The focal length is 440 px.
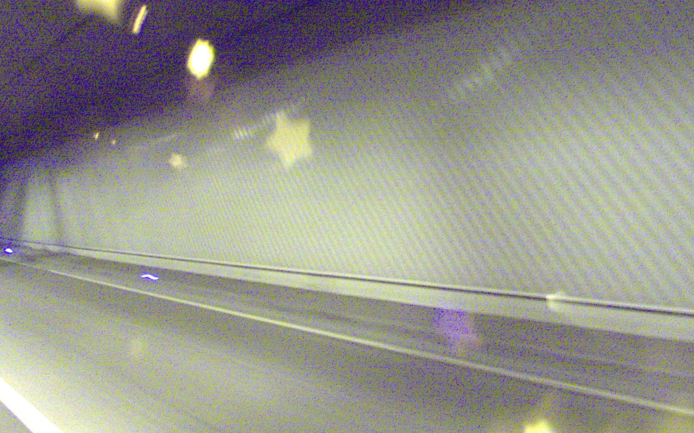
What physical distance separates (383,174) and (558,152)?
2290 millimetres

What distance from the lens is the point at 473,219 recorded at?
226 inches

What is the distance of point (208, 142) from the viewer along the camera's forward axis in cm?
911

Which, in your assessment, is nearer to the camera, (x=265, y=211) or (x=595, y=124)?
(x=595, y=124)

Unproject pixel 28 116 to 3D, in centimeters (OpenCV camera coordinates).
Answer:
(-1168, -358, 1536)

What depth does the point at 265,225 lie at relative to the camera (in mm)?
8123

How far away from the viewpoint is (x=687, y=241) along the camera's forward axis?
4.47 m

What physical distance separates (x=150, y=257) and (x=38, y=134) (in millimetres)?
9910

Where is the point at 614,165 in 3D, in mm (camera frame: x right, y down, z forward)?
(2780, -516, 4810)

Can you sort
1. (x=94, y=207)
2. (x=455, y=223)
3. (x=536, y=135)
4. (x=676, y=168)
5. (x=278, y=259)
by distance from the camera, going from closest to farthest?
(x=676, y=168)
(x=536, y=135)
(x=455, y=223)
(x=278, y=259)
(x=94, y=207)

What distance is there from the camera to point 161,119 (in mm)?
10203

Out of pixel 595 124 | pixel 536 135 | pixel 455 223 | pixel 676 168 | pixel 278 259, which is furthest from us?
pixel 278 259

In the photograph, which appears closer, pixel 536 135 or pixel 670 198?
pixel 670 198

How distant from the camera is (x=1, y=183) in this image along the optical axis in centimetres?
2117

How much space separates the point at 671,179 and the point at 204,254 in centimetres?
811

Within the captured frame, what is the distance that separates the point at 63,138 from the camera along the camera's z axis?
47.5ft

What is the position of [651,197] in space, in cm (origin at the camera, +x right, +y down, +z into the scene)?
(301, -19, 462)

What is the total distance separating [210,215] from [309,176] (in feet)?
9.84

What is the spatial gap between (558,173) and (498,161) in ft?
2.21

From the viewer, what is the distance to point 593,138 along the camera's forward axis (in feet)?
16.2

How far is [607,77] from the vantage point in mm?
4756

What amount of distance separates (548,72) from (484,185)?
1414 millimetres
